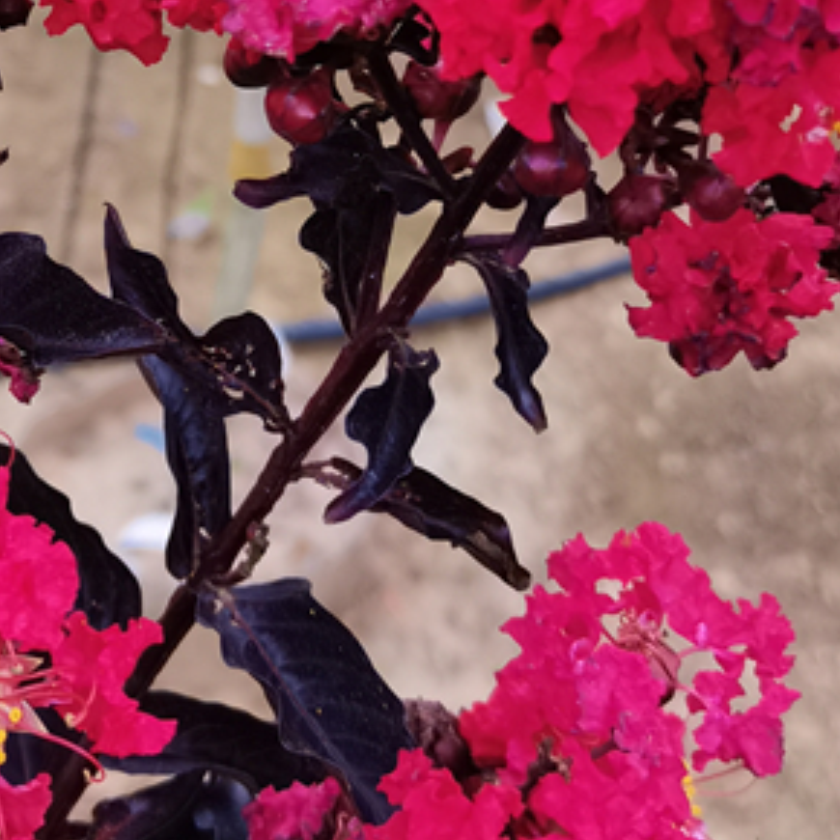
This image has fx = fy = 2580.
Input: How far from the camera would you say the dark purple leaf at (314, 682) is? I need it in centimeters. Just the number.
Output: 39.8
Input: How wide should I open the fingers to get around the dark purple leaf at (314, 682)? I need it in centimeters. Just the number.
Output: 1.7
